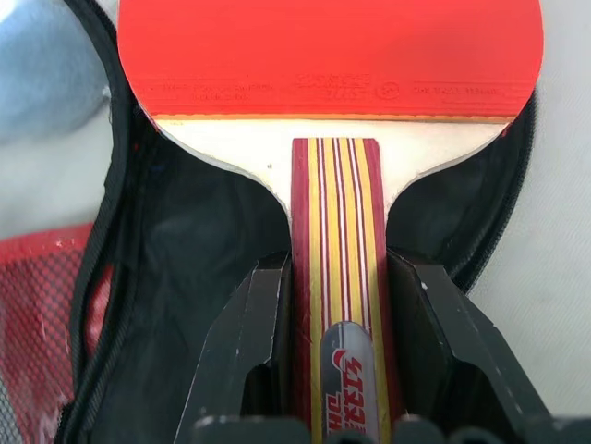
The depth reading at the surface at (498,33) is 4.4 inches.
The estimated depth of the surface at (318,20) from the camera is 4.4 inches.
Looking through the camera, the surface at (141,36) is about 4.4 inches away.
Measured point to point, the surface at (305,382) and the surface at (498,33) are 4.6 inches apart.
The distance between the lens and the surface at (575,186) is 5.6 inches.
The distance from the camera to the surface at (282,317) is 2.6 inches.
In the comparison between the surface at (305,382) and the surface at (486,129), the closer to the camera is the surface at (305,382).
